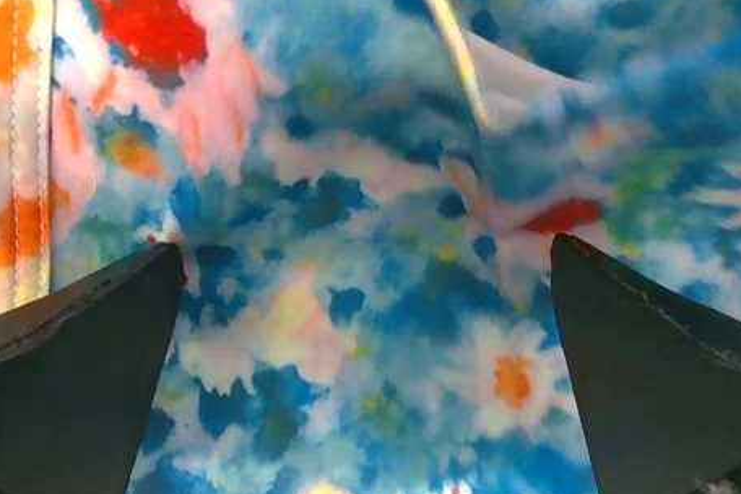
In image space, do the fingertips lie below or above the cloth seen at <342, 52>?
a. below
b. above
a. below
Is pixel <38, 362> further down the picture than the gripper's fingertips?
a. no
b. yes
b. yes
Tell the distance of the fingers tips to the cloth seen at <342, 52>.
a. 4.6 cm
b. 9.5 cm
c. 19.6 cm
a. 4.6 cm
